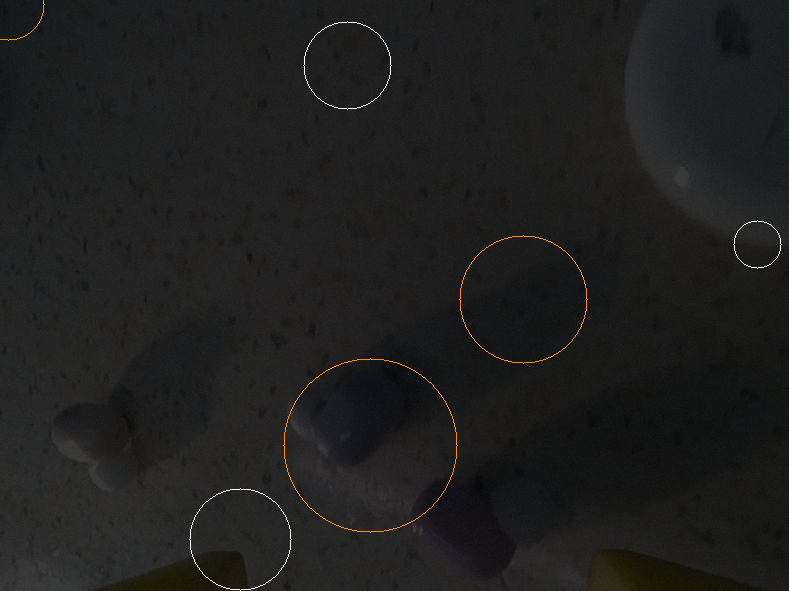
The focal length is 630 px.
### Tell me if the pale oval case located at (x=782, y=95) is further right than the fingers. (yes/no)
yes

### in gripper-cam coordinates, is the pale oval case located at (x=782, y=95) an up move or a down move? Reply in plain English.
Shift up.

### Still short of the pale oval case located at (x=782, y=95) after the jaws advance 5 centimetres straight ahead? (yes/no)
no

